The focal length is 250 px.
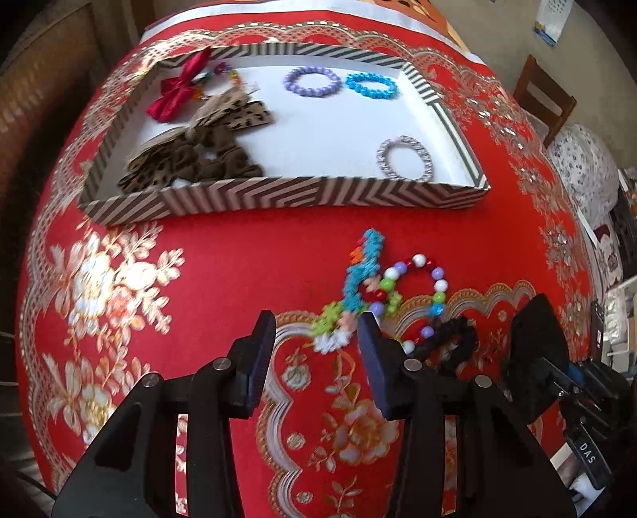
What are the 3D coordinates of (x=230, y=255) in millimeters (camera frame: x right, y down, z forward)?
(-56, -4, 156)

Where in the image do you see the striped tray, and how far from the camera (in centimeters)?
(318, 195), 15.7 centimeters

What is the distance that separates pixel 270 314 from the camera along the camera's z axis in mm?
112

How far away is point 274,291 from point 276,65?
10.90 inches

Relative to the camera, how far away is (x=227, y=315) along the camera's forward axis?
0.143 m

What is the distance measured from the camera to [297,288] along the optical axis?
0.505 feet

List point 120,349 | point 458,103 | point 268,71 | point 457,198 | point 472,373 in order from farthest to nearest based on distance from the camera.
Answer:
point 458,103
point 268,71
point 457,198
point 472,373
point 120,349

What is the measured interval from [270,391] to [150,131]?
0.255 meters

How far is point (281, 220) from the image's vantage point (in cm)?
16.8

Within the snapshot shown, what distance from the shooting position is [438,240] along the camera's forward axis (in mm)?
180

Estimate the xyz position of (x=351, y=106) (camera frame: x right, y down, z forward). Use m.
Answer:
(0.038, -0.162, 0.219)

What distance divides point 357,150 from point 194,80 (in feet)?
0.705

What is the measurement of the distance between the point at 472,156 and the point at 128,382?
1.083 feet

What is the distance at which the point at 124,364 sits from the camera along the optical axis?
12.1 cm

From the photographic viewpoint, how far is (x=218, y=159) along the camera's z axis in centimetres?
15.5

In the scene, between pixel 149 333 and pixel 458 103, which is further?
pixel 458 103

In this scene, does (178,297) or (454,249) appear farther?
(454,249)

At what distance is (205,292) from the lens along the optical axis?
146 mm
